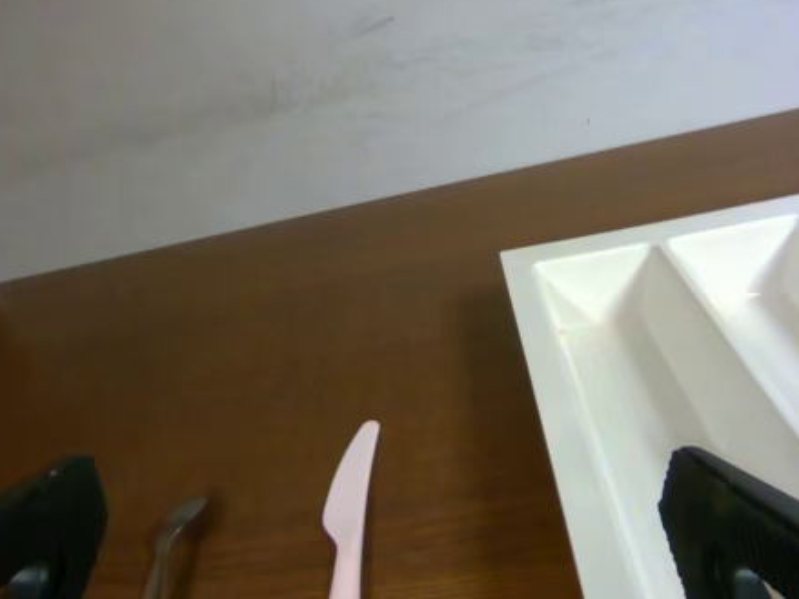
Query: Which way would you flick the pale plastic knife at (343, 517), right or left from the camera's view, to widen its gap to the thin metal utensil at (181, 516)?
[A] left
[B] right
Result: [B] right
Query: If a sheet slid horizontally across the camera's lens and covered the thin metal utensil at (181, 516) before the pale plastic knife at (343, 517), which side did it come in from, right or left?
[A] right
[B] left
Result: [B] left
